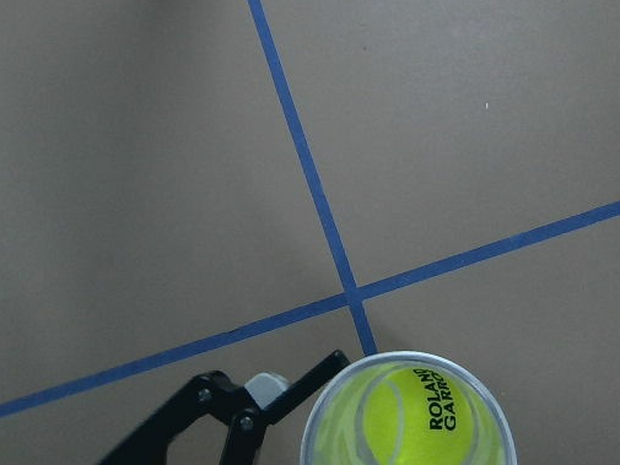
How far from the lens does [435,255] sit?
1.384ft

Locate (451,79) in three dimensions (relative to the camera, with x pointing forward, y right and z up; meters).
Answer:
(0.440, 0.112, 0.122)

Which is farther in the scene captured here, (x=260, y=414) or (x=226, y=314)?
(x=226, y=314)

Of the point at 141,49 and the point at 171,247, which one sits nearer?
the point at 171,247

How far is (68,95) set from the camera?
49.5cm

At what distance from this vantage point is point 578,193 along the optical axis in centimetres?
41.1

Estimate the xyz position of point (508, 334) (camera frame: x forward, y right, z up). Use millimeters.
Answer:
(404, 143, -73)

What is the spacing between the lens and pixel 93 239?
1.545ft

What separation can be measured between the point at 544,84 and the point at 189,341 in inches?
13.33

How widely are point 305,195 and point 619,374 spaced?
0.851 ft

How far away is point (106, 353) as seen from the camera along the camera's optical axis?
0.455m

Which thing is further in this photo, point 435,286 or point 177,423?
point 435,286

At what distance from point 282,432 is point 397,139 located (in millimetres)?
237

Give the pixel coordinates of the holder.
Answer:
(422, 422)

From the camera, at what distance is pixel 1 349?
471mm

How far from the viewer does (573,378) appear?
0.393 meters

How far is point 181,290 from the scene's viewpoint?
1.482 feet

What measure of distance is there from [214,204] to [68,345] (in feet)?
0.527
